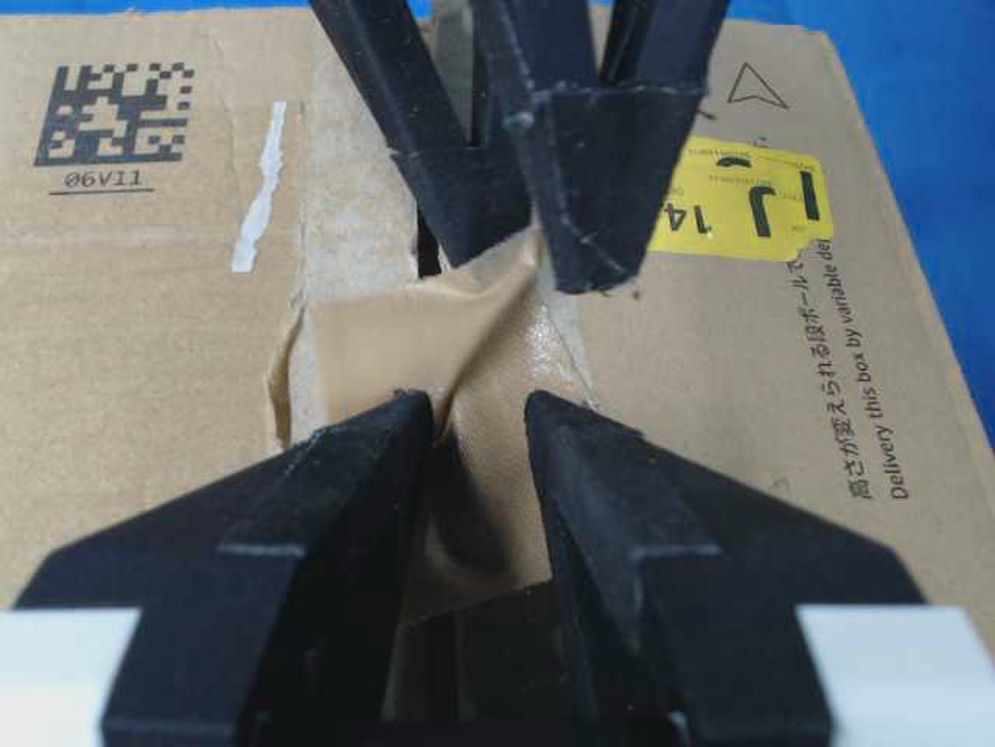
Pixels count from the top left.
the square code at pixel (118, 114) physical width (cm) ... 3.2
